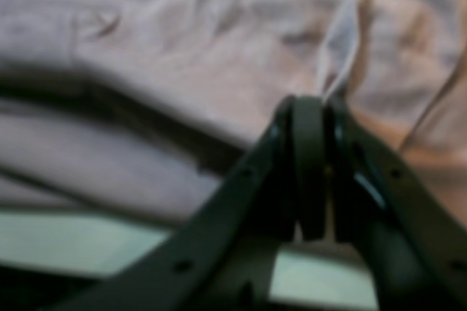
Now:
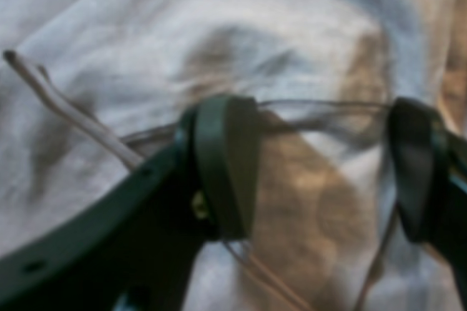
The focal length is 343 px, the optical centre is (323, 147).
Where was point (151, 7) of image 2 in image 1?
out of view
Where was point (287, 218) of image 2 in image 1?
[393, 98]
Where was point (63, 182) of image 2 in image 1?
[249, 72]
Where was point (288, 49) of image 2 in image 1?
[396, 8]
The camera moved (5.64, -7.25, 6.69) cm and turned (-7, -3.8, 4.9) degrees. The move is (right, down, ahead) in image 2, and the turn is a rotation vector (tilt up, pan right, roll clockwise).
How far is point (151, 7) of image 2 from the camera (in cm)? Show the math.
Match in image 1: out of view, so can't triangulate
Estimated depth ≈ 11.8 cm
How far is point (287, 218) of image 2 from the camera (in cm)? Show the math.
Match in image 1: (393, 98)
Lens distortion: small
With the camera's turn undone = (393, 98) rotated by (7, 3.8, -4.9) degrees = (413, 46)
Parallax in y = 46 − 218 = -172 px
Pixels from centre = 46 − 147 = -101 px
Depth = (focal length × move down − pixels from centre × move ahead) ÷ parallax = (343 × (-7.25) − (-101) × 6.69) ÷ (-172) = (-2486.75 − (-675.69)) ÷ (-172) = -1811.06 ÷ (-172) = 10.5 cm
